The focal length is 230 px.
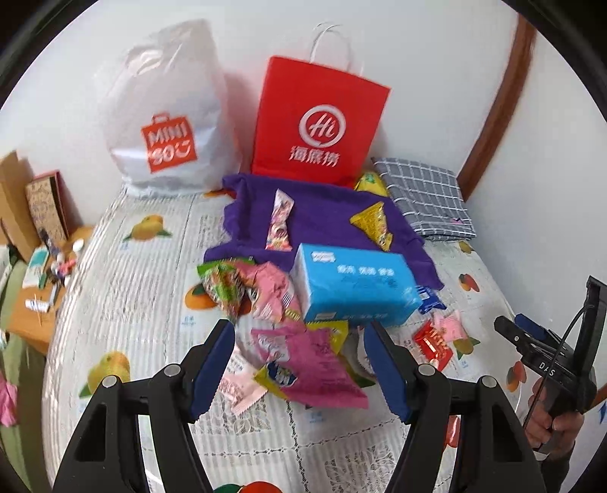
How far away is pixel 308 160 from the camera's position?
42.6cm

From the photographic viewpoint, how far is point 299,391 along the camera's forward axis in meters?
0.181

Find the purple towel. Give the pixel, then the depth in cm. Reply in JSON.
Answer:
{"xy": [323, 212], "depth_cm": 44.4}

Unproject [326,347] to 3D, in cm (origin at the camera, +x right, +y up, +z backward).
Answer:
(2.5, -7.9, -20.9)

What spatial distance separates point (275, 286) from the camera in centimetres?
23.6

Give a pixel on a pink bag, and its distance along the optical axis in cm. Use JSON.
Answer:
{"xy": [315, 364], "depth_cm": 18.5}

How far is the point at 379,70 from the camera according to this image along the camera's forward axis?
0.374 meters

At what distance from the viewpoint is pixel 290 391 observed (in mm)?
181

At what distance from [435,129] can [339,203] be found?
0.405 m

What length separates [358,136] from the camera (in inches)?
15.65

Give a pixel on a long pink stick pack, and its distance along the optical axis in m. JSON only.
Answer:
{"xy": [281, 219], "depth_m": 0.357}

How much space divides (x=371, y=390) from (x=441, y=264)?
1.088 feet

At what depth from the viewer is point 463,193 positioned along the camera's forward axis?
2.147 feet

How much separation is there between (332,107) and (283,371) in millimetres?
410

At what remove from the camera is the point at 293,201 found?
17.42 inches

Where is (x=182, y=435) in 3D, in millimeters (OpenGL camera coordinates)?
(-32, -46, -44)

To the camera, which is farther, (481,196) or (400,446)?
(481,196)

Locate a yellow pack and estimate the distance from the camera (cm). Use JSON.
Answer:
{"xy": [374, 223], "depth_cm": 40.0}

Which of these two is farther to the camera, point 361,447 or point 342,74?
point 342,74

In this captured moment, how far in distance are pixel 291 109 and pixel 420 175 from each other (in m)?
0.409

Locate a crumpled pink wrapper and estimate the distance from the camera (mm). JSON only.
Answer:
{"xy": [271, 288], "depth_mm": 234}

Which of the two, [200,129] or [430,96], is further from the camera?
[430,96]
